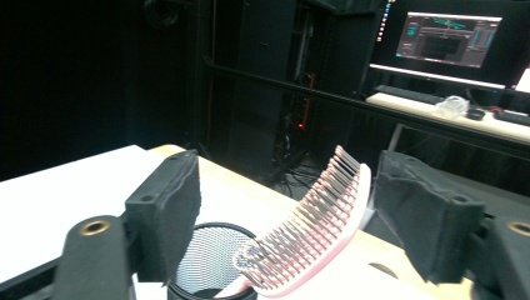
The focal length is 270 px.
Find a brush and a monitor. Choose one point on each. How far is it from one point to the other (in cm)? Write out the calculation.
Brush: at (281, 258), depth ≈ 18.0 cm
Monitor: at (451, 40), depth ≈ 127.1 cm
Difference in the image plane ≈ 105.2 cm
Depth difference = 127.1 - 18.0 = 109.1 cm
Distance = √(difference in the image plane² + depth difference²) = √(105.2² + 109.1²) = 151.6 cm
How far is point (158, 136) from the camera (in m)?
1.477
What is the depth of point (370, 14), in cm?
139.4
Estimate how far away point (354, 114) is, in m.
1.632
